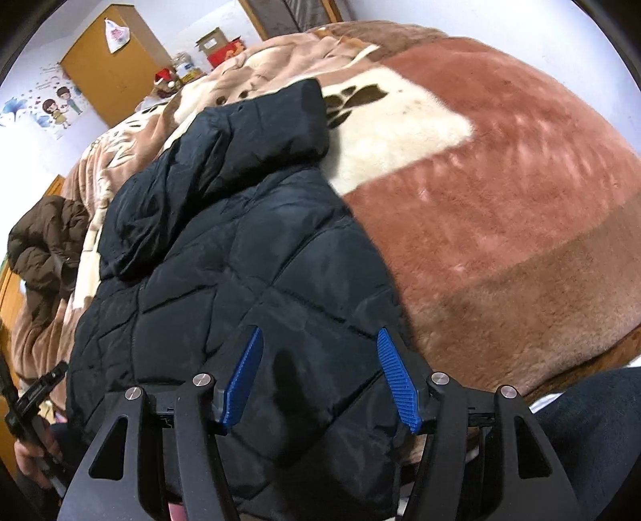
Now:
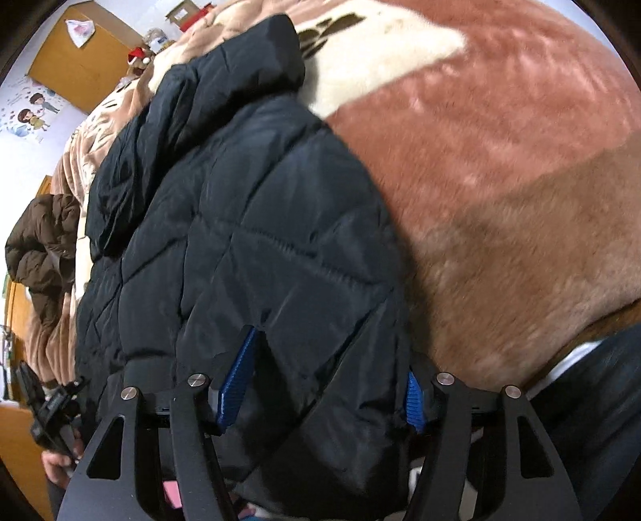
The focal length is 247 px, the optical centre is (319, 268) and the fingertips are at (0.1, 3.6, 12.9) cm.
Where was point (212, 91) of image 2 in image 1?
[245, 149]
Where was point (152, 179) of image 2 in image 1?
[178, 220]
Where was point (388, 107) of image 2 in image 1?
[399, 193]
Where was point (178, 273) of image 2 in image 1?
[205, 315]
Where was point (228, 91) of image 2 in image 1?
[262, 155]
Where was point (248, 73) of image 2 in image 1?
[281, 140]
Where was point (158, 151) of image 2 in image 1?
[187, 195]
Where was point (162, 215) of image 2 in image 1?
[191, 259]
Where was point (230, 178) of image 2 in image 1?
[262, 241]
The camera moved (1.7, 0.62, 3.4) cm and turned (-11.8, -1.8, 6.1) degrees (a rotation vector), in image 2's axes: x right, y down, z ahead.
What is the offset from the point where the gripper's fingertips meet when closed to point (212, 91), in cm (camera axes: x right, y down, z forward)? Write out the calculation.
Match in image 1: (245, 149)
Lens distortion: too large to triangulate
Depth ≈ 18.6 cm
Right of the camera ≈ -10.9 cm
Down from the camera ≈ -18.1 cm
From the fingertips = (right, down, depth) - fingertips = (-10.9, -18.1, 18.6) - (0.1, 3.6, 12.9) = (-11.0, -21.7, 5.7) cm
Between the fingers? no
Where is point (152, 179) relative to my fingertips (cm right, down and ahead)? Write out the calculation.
Match in image 1: (178, 220)
Lens distortion: too large to triangulate
Depth ≈ 21.6 cm
Right of the camera ≈ -18.7 cm
Down from the camera ≈ -9.9 cm
From the fingertips = (right, down, depth) - fingertips = (-18.7, -9.9, 21.6) - (0.1, 3.6, 12.9) = (-18.8, -13.5, 8.7) cm
Between the fingers? no
